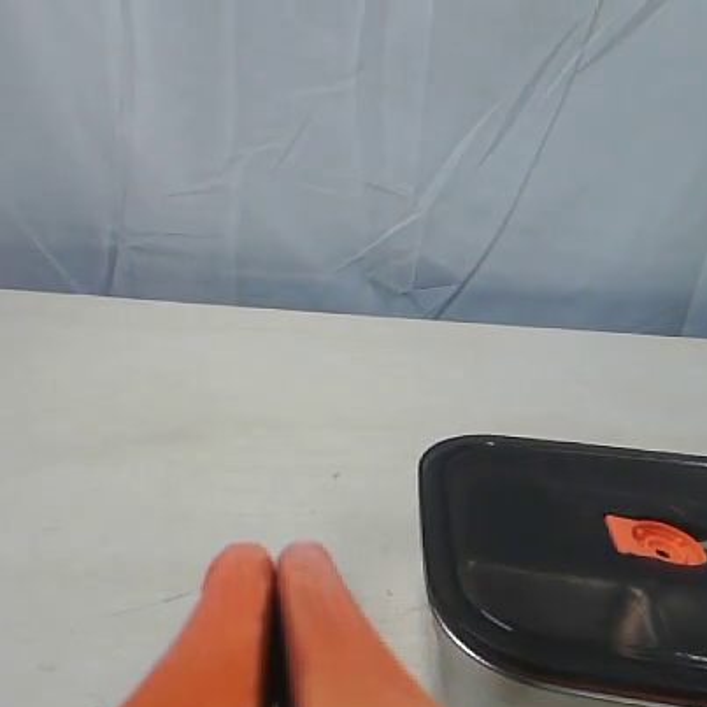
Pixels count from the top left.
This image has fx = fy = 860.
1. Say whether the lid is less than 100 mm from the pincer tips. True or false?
false
